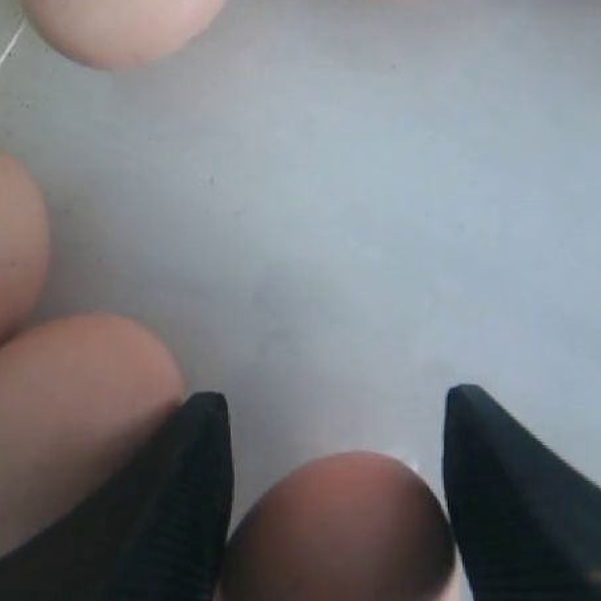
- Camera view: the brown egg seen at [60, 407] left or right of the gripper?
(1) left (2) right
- 1
